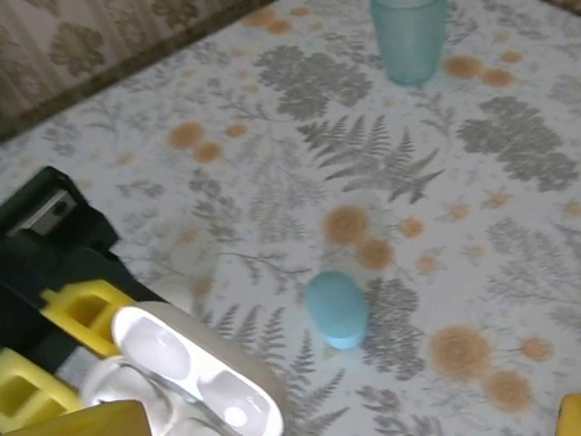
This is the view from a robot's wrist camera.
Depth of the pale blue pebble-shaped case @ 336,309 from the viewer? 37.2 cm
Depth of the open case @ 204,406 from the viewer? 15.3 cm
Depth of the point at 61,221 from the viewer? 20.6 cm
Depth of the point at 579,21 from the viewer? 55.7 cm
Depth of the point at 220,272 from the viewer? 44.8 cm
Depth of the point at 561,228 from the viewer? 40.2 cm
